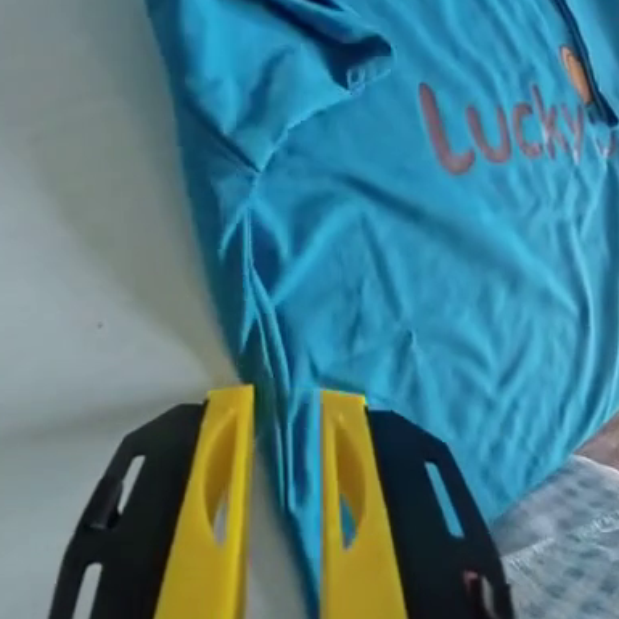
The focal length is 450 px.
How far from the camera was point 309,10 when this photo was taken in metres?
0.20

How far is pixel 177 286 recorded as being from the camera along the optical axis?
0.19 metres

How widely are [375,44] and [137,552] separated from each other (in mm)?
241

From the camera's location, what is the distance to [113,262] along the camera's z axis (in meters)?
0.18

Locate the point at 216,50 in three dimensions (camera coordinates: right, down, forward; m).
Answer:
(-0.040, -0.116, 0.184)

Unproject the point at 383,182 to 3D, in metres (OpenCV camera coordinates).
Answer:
(0.038, -0.066, 0.228)

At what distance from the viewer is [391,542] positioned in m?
0.07

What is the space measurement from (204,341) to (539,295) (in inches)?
8.64

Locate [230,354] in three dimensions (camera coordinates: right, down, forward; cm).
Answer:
(-3.5, 1.9, 19.8)

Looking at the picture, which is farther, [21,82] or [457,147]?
[457,147]

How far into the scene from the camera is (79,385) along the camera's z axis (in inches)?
6.69

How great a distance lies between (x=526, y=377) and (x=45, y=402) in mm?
275

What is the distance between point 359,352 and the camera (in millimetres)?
222

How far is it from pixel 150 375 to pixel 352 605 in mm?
144

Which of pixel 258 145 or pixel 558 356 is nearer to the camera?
pixel 258 145

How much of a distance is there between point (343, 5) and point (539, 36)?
189mm

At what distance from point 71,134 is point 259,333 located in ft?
0.39

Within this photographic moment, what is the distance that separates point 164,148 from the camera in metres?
0.19

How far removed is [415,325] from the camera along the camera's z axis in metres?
0.24

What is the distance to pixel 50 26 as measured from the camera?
167 mm
